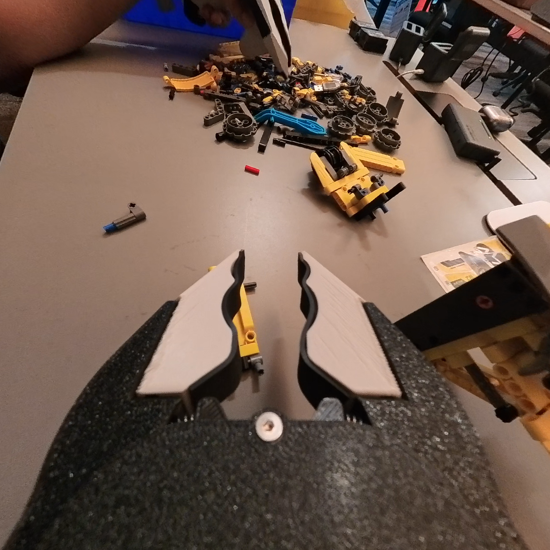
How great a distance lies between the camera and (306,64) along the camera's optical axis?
1.288 ft

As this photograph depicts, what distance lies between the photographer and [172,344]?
76mm

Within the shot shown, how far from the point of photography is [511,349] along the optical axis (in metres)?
0.119

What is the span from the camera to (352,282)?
214 mm

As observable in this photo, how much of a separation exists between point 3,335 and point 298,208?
23.9 cm

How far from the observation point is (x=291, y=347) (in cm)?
17.4

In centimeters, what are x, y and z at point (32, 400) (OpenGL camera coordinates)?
(-13.5, -7.0, -13.0)

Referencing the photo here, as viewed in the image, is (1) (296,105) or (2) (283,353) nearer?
(2) (283,353)

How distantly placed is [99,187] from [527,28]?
2051mm

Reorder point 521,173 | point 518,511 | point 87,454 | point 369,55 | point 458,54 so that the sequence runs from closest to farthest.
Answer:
point 87,454, point 518,511, point 521,173, point 458,54, point 369,55

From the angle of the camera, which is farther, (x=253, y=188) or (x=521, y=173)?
(x=521, y=173)

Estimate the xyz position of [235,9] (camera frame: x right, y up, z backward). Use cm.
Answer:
(-5.2, 34.3, -30.8)

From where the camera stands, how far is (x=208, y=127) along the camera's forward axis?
28.2 cm

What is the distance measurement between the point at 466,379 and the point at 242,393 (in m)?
0.145

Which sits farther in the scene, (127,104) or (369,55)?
(369,55)

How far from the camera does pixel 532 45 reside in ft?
4.012

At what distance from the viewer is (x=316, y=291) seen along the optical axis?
3.94 inches

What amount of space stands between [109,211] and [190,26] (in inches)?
15.84

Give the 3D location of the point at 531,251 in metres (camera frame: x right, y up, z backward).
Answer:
(0.081, 0.007, -0.075)

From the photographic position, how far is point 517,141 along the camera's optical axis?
445 mm

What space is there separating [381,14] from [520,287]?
3.398 metres

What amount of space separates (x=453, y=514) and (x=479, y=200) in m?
0.400

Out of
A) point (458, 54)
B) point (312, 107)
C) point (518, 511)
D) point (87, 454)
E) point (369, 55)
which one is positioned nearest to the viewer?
point (87, 454)
